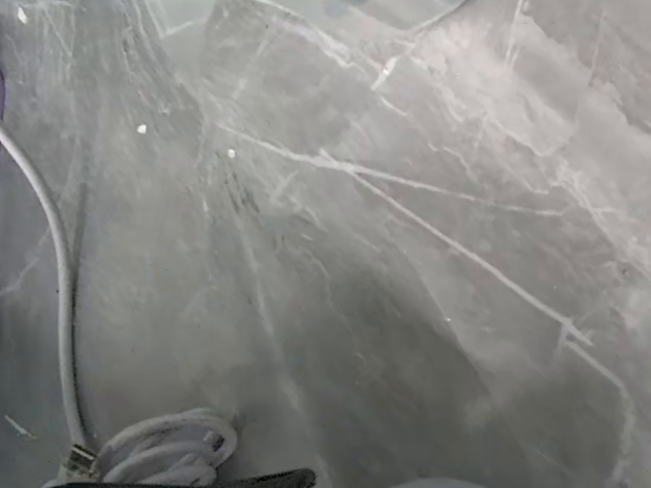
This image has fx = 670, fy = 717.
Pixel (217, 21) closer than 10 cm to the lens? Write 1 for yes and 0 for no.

0

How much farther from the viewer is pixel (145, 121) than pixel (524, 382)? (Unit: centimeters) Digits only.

8.8

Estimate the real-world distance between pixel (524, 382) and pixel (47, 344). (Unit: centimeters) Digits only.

19.4

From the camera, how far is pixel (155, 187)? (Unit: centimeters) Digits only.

25.9

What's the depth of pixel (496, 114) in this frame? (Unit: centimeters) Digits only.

18.3

